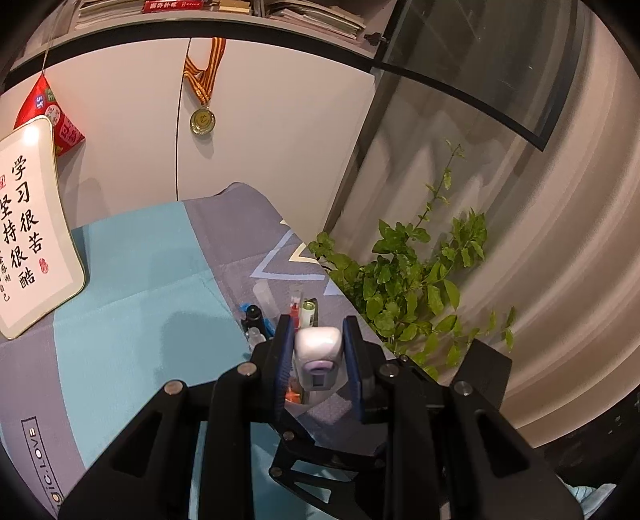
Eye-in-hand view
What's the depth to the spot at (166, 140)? approx. 0.424 m
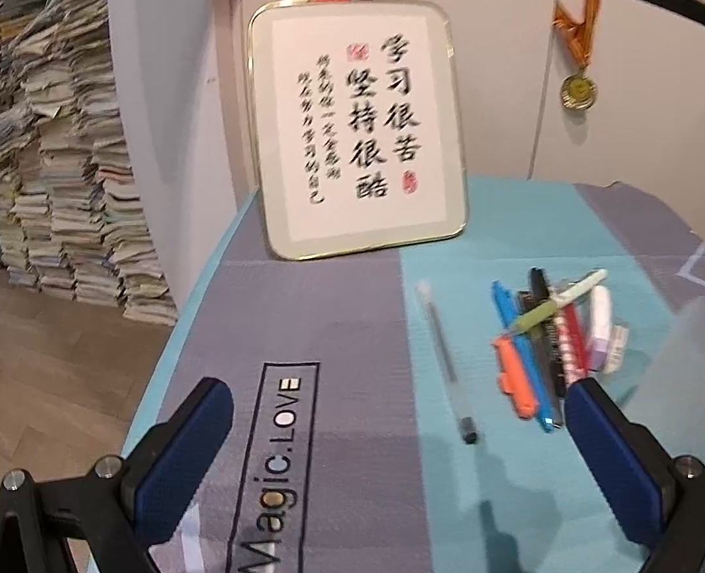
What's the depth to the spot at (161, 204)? approx. 0.732 m
